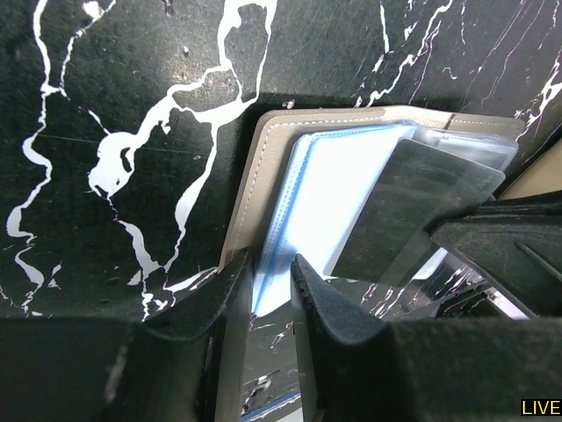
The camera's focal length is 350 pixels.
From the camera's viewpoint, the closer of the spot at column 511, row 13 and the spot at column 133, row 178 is the spot at column 133, row 178.
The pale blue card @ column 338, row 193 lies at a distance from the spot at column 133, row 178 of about 81 mm.
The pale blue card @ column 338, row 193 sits 145 mm from the camera.
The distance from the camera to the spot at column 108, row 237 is 109 mm.
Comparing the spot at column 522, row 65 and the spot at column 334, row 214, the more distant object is the spot at column 522, row 65.
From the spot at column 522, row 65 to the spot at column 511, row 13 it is 44 mm.
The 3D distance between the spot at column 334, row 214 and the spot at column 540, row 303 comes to 115 mm.
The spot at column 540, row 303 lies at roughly 168 mm from the camera.
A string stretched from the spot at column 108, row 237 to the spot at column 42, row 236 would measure 18 mm.
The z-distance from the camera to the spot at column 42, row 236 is 97 mm.
